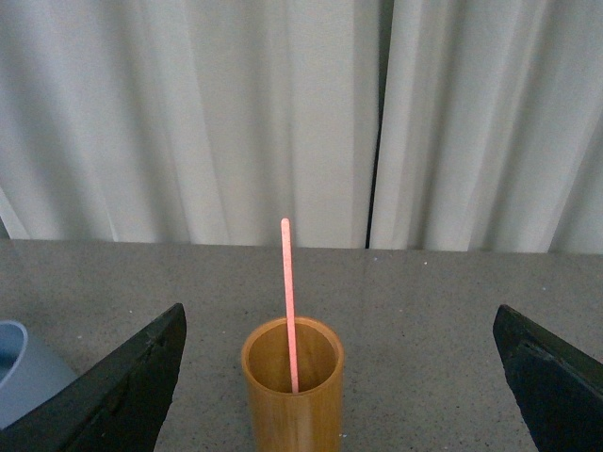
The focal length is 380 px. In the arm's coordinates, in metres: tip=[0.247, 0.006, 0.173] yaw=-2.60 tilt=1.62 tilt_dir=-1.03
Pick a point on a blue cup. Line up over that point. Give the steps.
Blue cup: at (22, 383)
Spot straight below the gripper: below the picture
Offset right in the picture ≈ -0.225 m
Offset up in the picture ≈ 0.119 m
Picture right, in the arm's axes = (cos(yaw), sin(yaw)) = (cos(-2.60), sin(-2.60)) = (-0.857, -0.516)
Picture up, in the arm's axes = (-sin(yaw), cos(yaw)) = (0.516, -0.857)
Move = offset right · picture right + offset up · picture up = -0.225 · (-0.857, -0.516) + 0.119 · (0.516, -0.857) = (0.254, 0.014) m
New position = tip + move = (0.247, 0.006) + (0.254, 0.014) = (0.501, 0.020) m
Distance to move = √(0.254² + 0.014²) = 0.254 m
Lined up before the move (within 0.02 m)? 0.254 ≥ 0.02, so no
